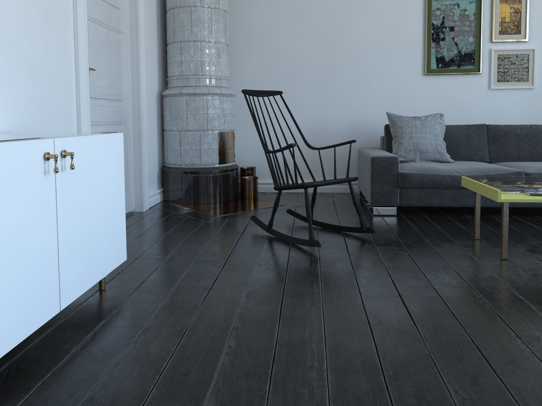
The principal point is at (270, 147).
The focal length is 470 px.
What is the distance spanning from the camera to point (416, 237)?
3062 mm

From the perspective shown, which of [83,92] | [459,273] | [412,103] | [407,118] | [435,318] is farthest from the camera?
[412,103]

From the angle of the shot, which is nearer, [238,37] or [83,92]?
[83,92]

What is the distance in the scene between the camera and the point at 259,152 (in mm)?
4947

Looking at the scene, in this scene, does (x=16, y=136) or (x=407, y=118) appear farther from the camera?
(x=407, y=118)

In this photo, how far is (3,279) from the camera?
4.39ft

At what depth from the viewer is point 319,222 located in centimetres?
336

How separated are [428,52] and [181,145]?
8.66ft

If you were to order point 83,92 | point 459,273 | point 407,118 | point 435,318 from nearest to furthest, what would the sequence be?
point 435,318
point 459,273
point 83,92
point 407,118

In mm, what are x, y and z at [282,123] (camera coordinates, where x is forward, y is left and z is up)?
(4906, -125, 248)

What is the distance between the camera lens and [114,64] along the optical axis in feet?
11.7

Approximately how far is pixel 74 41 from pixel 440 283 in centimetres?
248

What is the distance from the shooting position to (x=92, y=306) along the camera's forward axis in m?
1.98

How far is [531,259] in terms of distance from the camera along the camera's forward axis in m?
2.58

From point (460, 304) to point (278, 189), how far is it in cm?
138

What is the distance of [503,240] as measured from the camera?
257cm

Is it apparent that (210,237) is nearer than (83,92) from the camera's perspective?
No

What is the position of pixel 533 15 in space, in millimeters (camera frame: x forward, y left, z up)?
(4634, -2608, 1313)

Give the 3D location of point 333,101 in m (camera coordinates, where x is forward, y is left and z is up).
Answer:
(4.85, -0.65, 0.48)

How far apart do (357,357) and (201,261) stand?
1.24 m

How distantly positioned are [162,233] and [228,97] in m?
1.69

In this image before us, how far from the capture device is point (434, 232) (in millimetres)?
3186

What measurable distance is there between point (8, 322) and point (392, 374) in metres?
1.16
